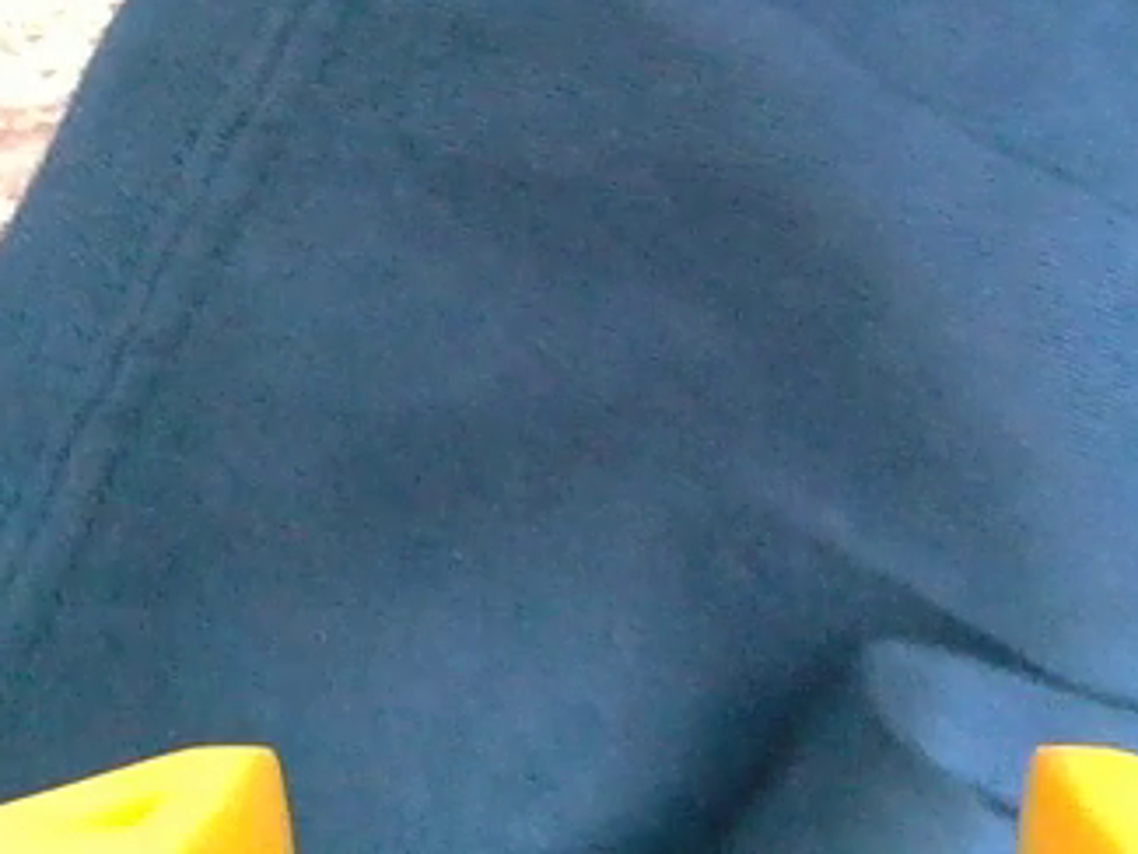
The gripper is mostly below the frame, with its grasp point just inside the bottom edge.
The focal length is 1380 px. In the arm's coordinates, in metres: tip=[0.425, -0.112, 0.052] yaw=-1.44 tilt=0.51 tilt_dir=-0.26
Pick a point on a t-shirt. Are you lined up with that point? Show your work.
T-shirt: pixel (968, 99)
Spot straight below the gripper: (585, 714)
Gap right in the picture: about 0.035 m
Gap up in the picture: about 0.055 m
Picture right, in the arm's axes = (cos(yaw), sin(yaw)) = (cos(-1.44), sin(-1.44)) = (0.130, -0.991)
Picture up, in the arm's axes = (-sin(yaw), cos(yaw)) = (0.991, 0.130)
Move = gap right * picture right + gap up * picture up = 0.035 * (0.130, -0.991) + 0.055 * (0.991, 0.130) = (0.059, -0.028) m
New position = tip + move = (0.425, -0.112) + (0.059, -0.028) = (0.484, -0.140) m
Distance to move = sqrt(0.059^2 + (-0.028)^2) = 0.065 m
Lined up (within 0.02 m)? 0.065 >= 0.02, so no
